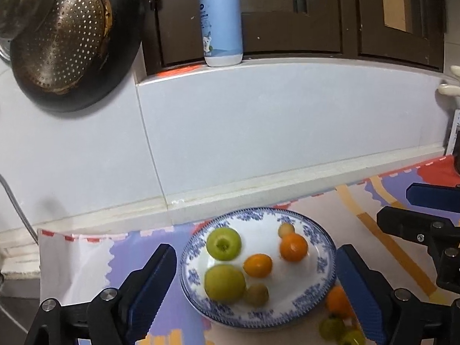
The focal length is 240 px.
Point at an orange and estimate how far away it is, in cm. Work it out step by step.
Pixel: (293, 246)
Endpoints: (280, 243), (307, 252)
Apparent size = √((307 - 280)² + (252 - 243)²) = 28 px
True size ≈ 3.8 cm
Distance from the camera = focal length × true size / apparent size = 240 × 3.8 / 28 = 32.6 cm
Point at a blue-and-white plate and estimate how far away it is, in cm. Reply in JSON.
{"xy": [297, 285], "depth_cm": 27.6}
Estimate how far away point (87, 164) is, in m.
0.30
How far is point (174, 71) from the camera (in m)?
0.31
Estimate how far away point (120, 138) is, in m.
0.30
